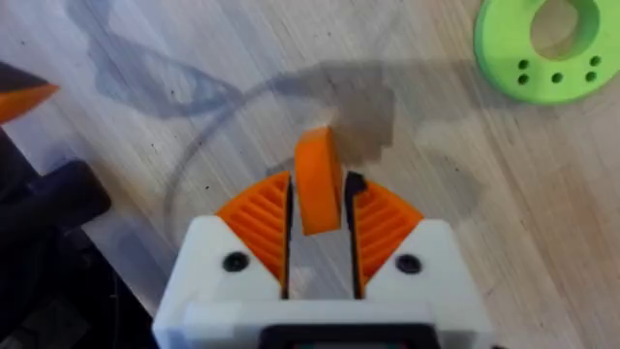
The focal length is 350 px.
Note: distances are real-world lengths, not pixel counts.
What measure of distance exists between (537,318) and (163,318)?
0.945 ft

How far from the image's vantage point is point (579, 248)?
0.26 meters

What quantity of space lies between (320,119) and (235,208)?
10.5 centimetres

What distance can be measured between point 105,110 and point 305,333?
0.24 meters

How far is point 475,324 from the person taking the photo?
0.12m

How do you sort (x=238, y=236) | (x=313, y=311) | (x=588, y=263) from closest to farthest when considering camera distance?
1. (x=313, y=311)
2. (x=238, y=236)
3. (x=588, y=263)

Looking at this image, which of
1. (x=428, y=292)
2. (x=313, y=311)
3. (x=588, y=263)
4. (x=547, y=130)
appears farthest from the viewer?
(x=588, y=263)

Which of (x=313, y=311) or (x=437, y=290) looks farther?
(x=437, y=290)

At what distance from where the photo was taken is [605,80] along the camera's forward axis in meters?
0.21

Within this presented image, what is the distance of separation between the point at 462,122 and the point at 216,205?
19.0 centimetres

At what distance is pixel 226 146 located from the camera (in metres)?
0.26

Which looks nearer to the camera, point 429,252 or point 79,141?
point 429,252

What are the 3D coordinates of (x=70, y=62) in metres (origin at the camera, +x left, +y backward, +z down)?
(0.174, -0.252, -0.076)

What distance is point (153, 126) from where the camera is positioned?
10.26 inches

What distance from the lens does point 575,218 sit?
0.25 m

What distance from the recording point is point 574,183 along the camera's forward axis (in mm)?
247

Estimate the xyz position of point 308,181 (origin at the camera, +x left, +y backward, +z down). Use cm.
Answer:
(0.3, -19.7, 0.7)

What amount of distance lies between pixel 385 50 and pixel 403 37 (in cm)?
1.4

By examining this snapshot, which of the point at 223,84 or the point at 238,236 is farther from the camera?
the point at 223,84

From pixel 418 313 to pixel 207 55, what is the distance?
0.21 metres

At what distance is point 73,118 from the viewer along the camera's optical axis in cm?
26.4

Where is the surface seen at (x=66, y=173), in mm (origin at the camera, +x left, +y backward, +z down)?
(185, -264, 3)

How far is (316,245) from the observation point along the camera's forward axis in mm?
278
